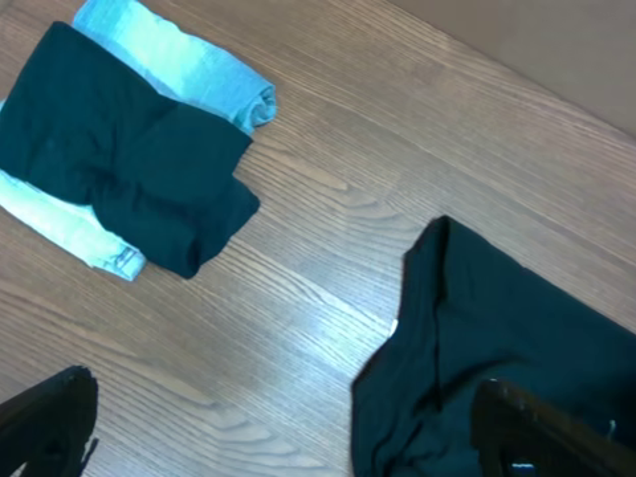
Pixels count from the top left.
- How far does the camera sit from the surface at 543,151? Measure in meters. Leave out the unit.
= 0.565
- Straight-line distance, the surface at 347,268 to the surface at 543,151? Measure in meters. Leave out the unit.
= 0.299
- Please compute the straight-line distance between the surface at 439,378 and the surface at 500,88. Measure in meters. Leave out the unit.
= 0.376
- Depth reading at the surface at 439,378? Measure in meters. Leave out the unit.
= 0.485
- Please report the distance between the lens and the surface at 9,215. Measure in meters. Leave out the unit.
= 0.448
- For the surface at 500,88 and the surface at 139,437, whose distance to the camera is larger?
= surface at 500,88
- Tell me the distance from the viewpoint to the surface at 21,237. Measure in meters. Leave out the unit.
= 0.446
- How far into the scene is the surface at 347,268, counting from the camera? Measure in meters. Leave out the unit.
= 0.496
